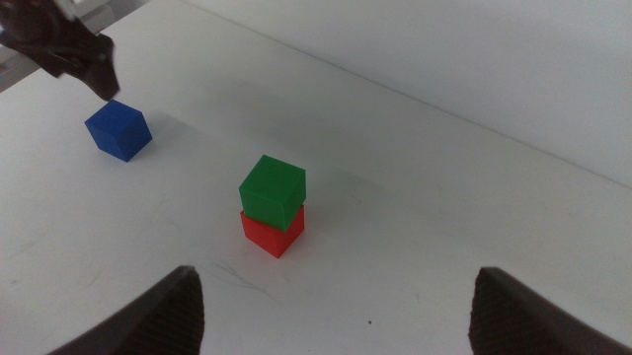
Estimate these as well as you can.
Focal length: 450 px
How wide is the blue cube seen at (117, 124), so I know how far to open the claw? Use cm. -> around 7.4 cm
I'm curious how wide the green cube seen at (273, 192) is. Use cm. -> around 6.7 cm
Which is at a greater distance from the camera, the blue cube seen at (117, 124) or the green cube seen at (273, 192)? -> the blue cube
